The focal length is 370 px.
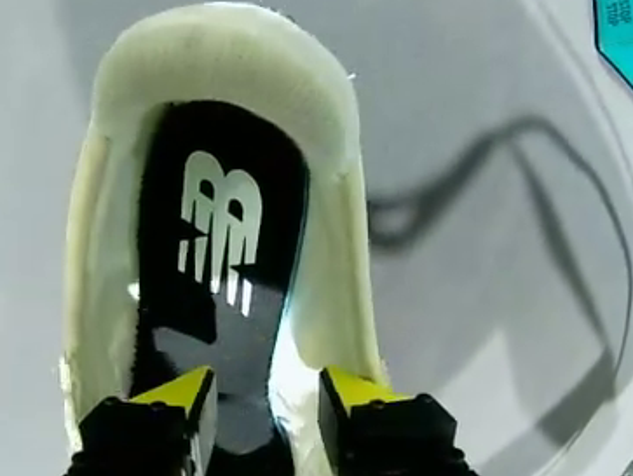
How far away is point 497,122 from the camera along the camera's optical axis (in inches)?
7.38

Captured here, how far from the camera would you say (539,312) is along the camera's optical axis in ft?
0.74

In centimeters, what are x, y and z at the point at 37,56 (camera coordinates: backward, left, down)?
(-12.7, 13.4, -9.1)

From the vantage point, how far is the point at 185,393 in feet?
0.28

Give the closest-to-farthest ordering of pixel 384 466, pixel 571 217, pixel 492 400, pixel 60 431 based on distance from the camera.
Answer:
1. pixel 384 466
2. pixel 60 431
3. pixel 571 217
4. pixel 492 400

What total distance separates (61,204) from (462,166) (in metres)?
0.21

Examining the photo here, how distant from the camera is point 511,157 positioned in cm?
19.4

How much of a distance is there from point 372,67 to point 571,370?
29.7cm

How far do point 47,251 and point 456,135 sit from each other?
221 mm

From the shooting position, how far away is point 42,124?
136 mm

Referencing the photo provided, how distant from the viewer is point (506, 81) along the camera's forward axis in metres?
0.18

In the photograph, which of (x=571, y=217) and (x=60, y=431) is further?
(x=571, y=217)

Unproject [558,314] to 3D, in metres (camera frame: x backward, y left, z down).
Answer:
(-0.233, -0.186, 0.057)

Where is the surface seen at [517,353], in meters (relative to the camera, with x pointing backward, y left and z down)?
(-0.230, -0.147, 0.082)

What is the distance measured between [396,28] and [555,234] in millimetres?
167

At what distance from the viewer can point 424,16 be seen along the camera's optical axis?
0.17 metres

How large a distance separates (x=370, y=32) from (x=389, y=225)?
9.8 cm

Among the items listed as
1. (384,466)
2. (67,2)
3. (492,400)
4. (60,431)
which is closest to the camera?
(384,466)

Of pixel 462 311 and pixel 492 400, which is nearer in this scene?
pixel 462 311

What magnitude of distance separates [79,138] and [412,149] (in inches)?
6.42

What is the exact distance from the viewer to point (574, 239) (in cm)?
22.1

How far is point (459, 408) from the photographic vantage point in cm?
22.9
